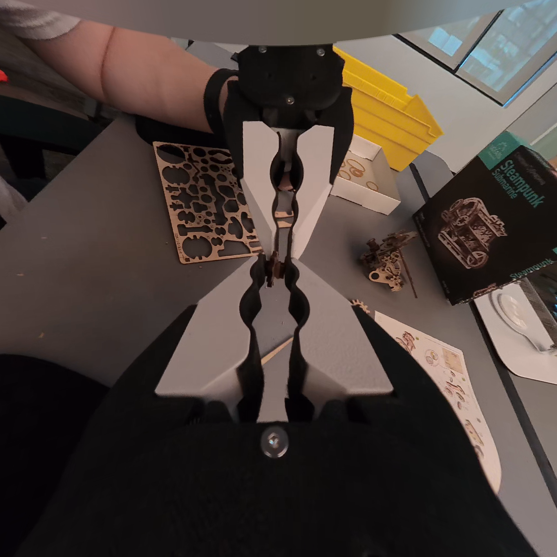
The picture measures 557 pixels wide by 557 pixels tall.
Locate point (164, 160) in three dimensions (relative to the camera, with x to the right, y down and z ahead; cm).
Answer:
(-14.2, -14.6, 29.1)

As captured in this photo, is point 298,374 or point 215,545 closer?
point 215,545

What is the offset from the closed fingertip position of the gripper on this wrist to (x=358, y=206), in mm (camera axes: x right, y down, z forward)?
(145, -115, 264)

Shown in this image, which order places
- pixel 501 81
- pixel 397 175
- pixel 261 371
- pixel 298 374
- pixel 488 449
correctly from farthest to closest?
pixel 501 81, pixel 397 175, pixel 488 449, pixel 261 371, pixel 298 374

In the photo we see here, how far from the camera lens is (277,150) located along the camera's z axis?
160mm

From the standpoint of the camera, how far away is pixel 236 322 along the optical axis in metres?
0.086

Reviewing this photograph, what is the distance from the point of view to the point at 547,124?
2225 mm

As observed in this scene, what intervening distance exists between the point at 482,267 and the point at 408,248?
10.5cm

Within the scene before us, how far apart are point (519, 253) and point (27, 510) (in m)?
0.483

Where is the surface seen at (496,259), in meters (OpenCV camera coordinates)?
(0.292, -0.026, 0.312)

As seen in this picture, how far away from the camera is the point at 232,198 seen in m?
0.294

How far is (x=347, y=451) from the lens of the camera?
49mm

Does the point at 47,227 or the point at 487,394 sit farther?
the point at 487,394

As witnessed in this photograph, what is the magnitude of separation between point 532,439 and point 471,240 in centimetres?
26.2

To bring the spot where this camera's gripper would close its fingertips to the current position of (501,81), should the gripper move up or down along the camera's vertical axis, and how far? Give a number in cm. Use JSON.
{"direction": "up", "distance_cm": 193.9}

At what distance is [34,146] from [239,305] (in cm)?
53.0

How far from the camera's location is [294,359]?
77mm

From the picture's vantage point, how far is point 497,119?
2512 mm

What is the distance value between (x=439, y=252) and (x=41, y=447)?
50.2 cm

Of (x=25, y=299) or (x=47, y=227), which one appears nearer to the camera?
(x=25, y=299)

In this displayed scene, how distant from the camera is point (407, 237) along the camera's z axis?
0.988 feet

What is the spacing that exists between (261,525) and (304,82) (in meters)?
0.215

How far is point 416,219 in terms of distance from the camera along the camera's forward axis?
45.6cm

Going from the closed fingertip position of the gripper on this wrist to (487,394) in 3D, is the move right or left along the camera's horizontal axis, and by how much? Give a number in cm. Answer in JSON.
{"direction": "right", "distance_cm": 26.7}

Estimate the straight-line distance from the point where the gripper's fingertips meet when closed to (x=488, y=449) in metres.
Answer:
0.302

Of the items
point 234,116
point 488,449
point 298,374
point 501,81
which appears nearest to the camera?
point 298,374

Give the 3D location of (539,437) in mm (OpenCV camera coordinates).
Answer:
(324, 197, 290)
